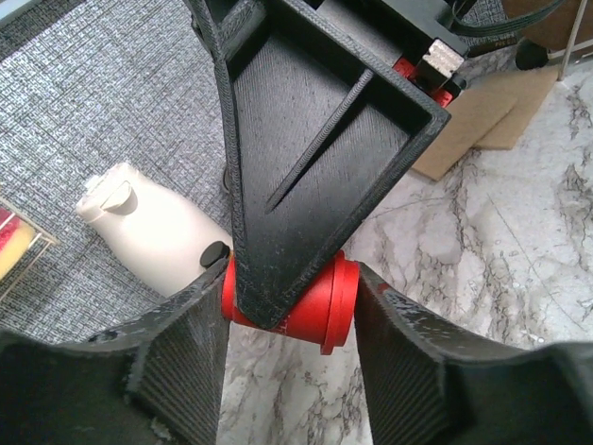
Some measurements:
Operator: Point x=542, y=368 — depth? Measure in cm. Number only.
Robot: 3.4
Operator: Depth reading at point x=421, y=126? Measure in cm. Number only.
Robot: 10.0
Operator: Identify whichever of point x=414, y=280 and point x=97, y=264 lies farther from the camera.
Robot: point x=97, y=264
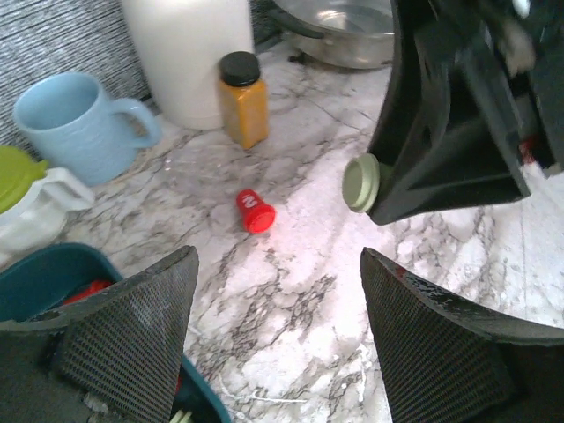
Operator: Point x=414, y=165 — depth? Measure in cm. Number only.
Robot: 16.1
Operator: Depth reading at point x=455, y=248? Measure in cm. Number only.
Robot: 36.3
Operator: Identify whichever of point x=185, y=397 and point x=376, y=271 lies farther from the camera.
Robot: point x=185, y=397
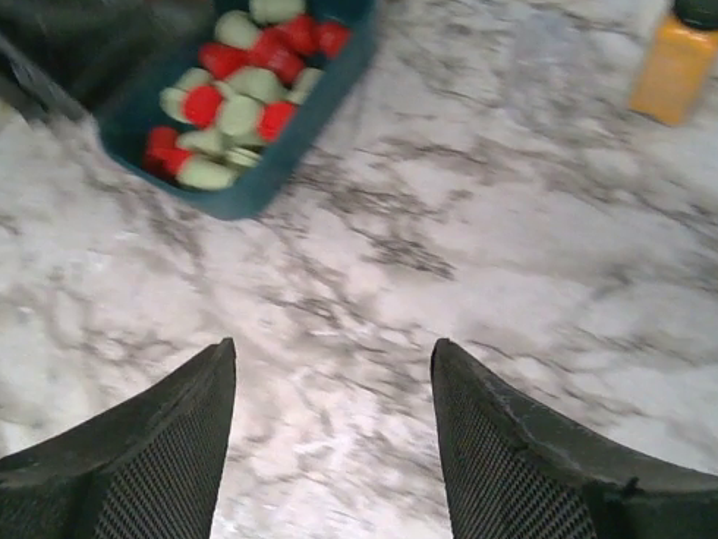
Operator: Point x=87, y=59 — depth? Measure in cm. Number only.
Robot: 25.3
Operator: Depth reading at point x=304, y=432? Measure in cm. Number only.
Robot: 40.3
Operator: Identify whichever of point x=115, y=397 and point x=685, y=0 lies farther from the camera.
Robot: point x=115, y=397
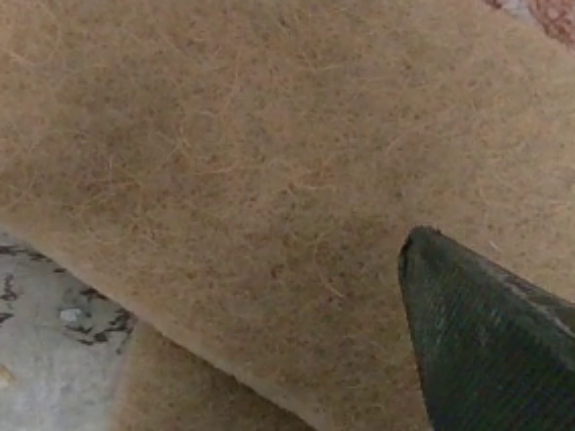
Operator: Point x=244, y=31 — depth? Measure in cm. Number only.
Robot: 17.2
Operator: Depth reading at point x=224, y=413? Measure in cm. Number only.
Robot: 16.6
Operator: Identify whichever of point x=565, y=332 and point x=510, y=251 lies farther from the camera.
Robot: point x=510, y=251
